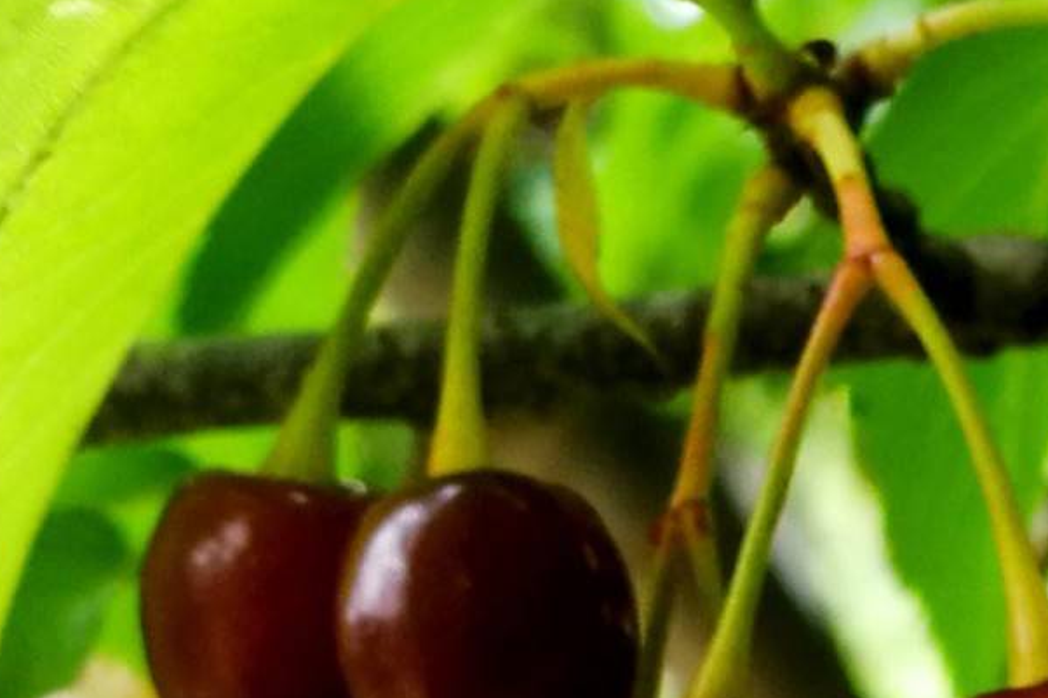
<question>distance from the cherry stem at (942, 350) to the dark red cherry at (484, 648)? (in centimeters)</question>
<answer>1.9 centimeters</answer>
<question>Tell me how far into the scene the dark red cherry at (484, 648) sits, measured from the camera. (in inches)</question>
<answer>4.4 inches</answer>
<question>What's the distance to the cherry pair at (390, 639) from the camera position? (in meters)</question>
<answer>0.113 meters</answer>
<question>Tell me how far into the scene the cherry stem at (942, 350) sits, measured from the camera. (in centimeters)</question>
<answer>11.4 centimeters</answer>
